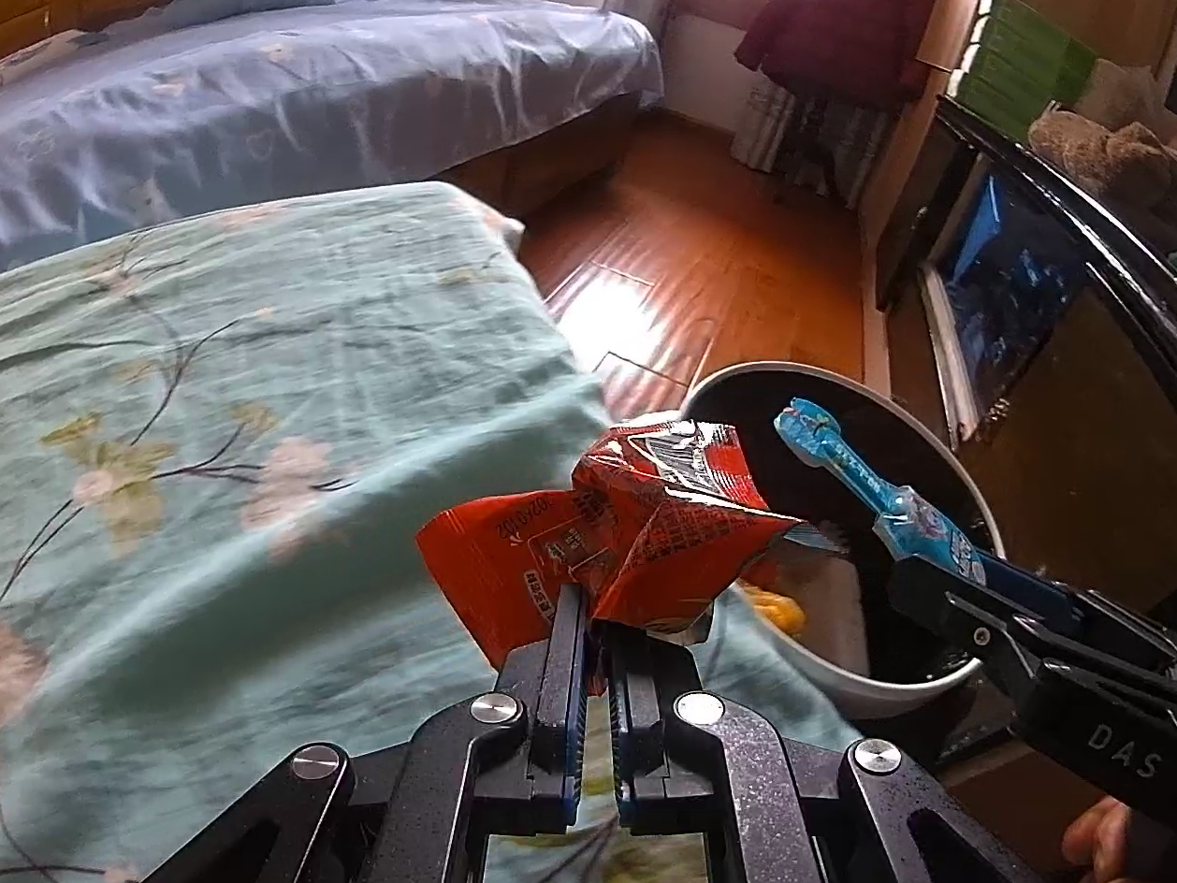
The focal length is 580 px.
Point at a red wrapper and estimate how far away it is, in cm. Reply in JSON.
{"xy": [661, 517], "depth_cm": 10.4}
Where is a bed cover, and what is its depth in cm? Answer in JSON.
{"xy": [157, 463], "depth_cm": 17.5}
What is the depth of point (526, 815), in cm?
6.7
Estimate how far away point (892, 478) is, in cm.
33.2
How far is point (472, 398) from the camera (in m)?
0.227
